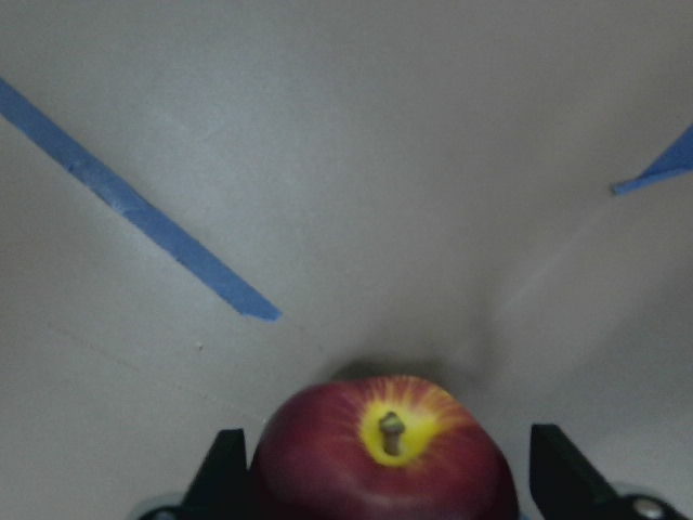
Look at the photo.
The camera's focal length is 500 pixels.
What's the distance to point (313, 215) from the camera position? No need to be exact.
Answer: Roughly 15 centimetres.
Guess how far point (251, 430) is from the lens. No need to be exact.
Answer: Roughly 17 centimetres.
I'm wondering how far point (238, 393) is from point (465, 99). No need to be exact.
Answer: Roughly 12 centimetres.
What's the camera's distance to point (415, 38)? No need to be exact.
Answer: Roughly 14 centimetres.
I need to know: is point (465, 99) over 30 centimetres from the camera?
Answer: No.
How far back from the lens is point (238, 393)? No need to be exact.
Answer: Roughly 17 centimetres.
